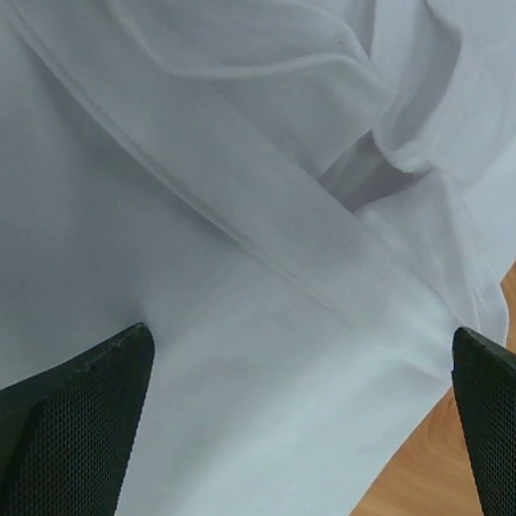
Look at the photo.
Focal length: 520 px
In the pointing direction, the distance still to close between the jaws and the white cloth at <269, 157> is five centimetres.
I need to move sideways to line up with the white cloth at <269, 157>, and the move is one centimetre left.
